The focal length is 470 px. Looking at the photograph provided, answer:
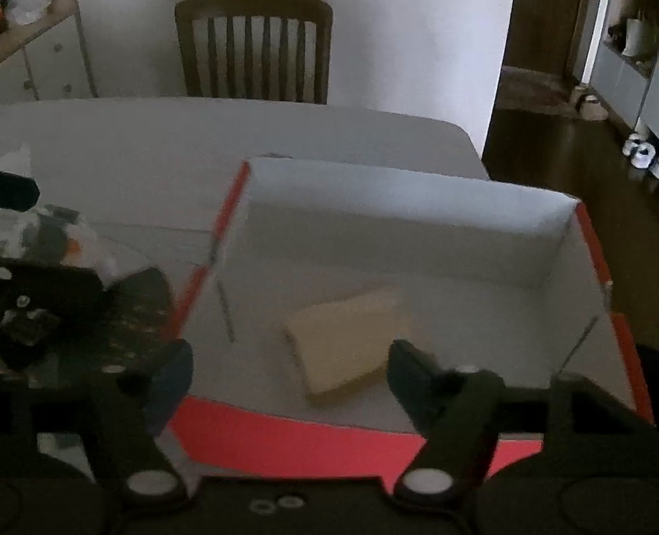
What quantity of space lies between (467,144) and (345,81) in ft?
2.739

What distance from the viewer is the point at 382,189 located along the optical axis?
0.367 meters

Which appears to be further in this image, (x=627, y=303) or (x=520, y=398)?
(x=627, y=303)

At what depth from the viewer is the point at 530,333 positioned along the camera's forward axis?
0.384m

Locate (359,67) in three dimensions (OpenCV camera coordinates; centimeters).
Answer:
(9.7, -58.7, 128.9)

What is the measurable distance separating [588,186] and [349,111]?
5.685 ft

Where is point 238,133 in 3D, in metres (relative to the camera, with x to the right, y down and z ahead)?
(-0.120, -0.179, 0.597)

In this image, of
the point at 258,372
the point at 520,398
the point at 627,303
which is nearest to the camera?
the point at 520,398

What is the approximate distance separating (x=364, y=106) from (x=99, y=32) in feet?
2.872

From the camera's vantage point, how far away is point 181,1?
1098 mm

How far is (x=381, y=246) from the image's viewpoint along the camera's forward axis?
0.408 metres

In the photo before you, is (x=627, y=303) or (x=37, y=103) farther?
(x=627, y=303)

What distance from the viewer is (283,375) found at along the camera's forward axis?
0.348m

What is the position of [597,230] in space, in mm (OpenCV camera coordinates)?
(1109, -135, 1694)

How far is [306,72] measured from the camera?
4.061ft

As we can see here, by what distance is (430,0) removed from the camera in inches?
44.31

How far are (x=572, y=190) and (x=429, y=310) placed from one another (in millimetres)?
1828

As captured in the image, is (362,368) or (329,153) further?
(329,153)

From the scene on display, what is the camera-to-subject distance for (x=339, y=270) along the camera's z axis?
42.9 cm

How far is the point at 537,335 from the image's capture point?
0.382 m

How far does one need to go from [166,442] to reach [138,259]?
0.197 metres

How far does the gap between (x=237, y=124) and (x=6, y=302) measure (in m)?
0.542

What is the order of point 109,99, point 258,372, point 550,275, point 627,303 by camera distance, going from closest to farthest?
point 258,372, point 550,275, point 109,99, point 627,303
